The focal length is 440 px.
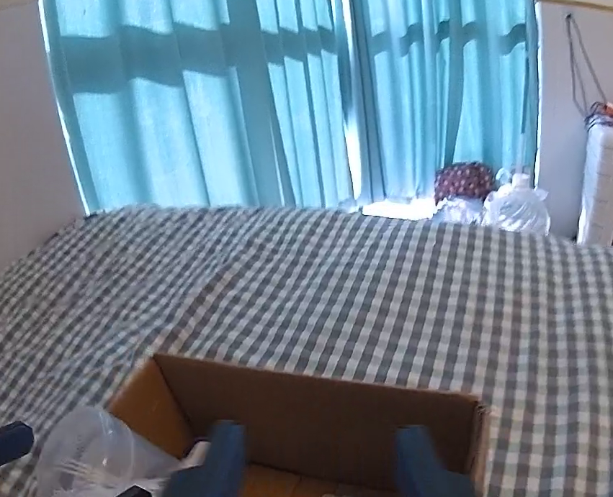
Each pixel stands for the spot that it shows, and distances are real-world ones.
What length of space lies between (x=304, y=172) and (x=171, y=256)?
1227 mm

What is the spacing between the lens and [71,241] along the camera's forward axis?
71.0 centimetres

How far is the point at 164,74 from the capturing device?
1085 mm

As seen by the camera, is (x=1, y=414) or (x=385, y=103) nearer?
(x=1, y=414)

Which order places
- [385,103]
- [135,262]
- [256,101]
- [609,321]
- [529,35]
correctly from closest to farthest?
[609,321] → [135,262] → [256,101] → [529,35] → [385,103]

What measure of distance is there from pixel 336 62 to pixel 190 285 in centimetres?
180.2

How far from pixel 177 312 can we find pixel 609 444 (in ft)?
1.415

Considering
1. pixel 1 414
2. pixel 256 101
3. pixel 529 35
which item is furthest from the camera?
pixel 529 35

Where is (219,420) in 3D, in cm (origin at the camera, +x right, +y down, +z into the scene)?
(-6.2, 11.9, 29.1)

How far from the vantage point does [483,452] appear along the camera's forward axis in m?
0.181

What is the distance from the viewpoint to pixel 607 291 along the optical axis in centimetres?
38.0

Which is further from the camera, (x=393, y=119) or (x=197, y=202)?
(x=393, y=119)

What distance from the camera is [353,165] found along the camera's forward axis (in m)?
2.327

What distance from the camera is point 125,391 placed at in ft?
0.852

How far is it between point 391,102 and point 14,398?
2.107 m

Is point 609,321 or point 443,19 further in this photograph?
point 443,19

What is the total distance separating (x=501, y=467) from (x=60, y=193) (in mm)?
861

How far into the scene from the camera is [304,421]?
258 mm

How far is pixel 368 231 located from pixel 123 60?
816mm

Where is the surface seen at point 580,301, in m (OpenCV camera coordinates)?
(0.273, 0.043, 0.381)

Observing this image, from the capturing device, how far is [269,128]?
1.475m

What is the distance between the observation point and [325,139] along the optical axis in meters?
1.971

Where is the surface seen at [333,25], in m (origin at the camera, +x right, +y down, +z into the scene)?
(0.118, -1.087, 1.955)
